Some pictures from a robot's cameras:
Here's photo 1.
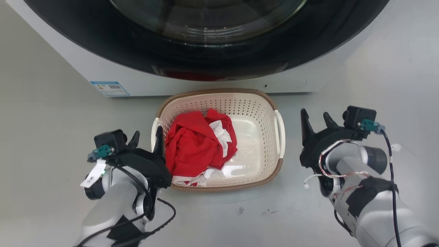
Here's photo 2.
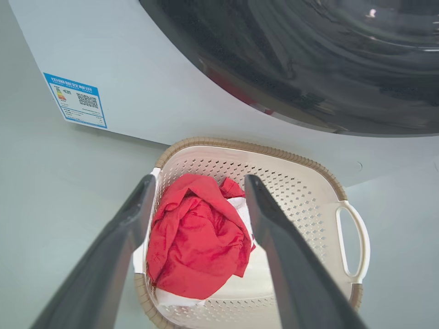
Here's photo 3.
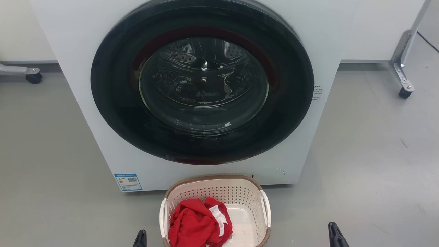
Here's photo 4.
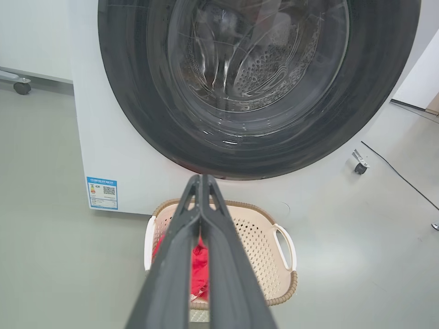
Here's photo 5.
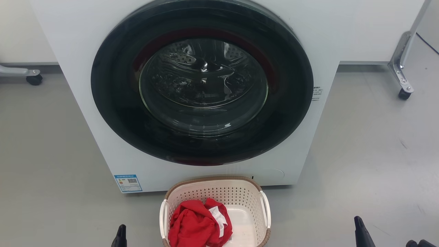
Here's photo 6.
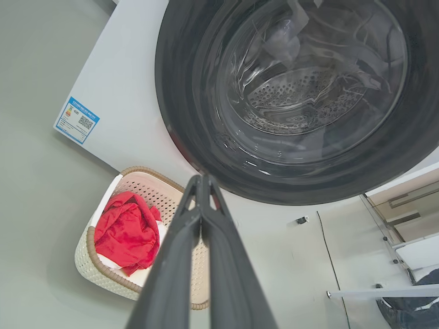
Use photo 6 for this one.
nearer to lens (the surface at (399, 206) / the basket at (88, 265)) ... basket at (88, 265)
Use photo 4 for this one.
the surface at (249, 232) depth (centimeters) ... 59.3
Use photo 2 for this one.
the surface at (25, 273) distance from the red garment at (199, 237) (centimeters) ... 27.1
